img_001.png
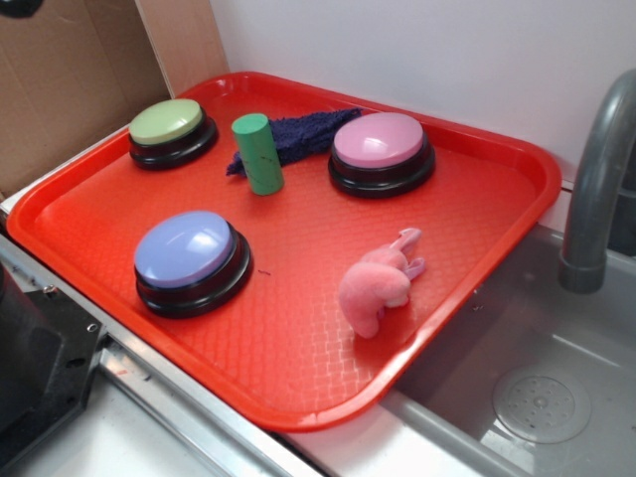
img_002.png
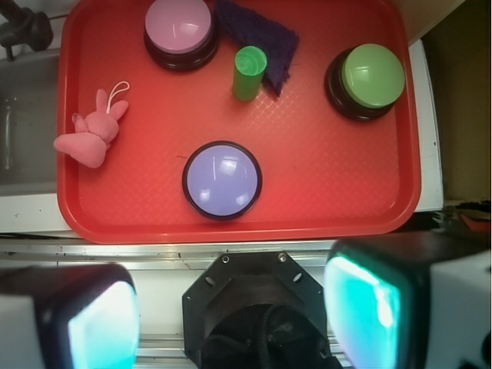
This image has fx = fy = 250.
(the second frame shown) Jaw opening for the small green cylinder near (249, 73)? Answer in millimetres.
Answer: 29
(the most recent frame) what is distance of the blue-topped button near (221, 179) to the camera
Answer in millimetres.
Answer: 260
